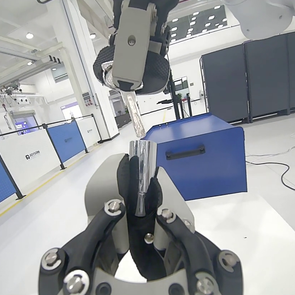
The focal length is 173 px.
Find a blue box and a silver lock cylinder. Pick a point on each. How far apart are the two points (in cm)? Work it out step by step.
Blue box: pixel (205, 157), depth ≈ 63.0 cm
Silver lock cylinder: pixel (142, 164), depth ≈ 11.7 cm
Difference in the image plane ≈ 23.8 cm
Depth difference = 63.0 − 11.7 = 51.3 cm
Distance = √(difference in the image plane² + depth difference²) = √(23.8² + 51.3²) = 56.6 cm
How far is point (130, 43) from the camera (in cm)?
11.5
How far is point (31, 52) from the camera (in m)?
5.129
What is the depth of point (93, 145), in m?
6.533
